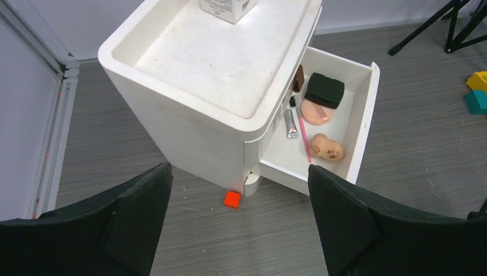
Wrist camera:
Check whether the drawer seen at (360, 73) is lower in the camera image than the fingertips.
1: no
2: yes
1
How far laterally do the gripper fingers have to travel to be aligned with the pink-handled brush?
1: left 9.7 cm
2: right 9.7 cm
2
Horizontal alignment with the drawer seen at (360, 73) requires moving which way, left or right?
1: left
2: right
2
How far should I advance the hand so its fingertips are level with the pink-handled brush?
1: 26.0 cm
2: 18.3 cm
1
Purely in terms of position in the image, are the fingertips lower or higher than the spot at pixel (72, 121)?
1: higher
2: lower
2
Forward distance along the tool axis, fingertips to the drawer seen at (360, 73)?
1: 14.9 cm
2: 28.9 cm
2
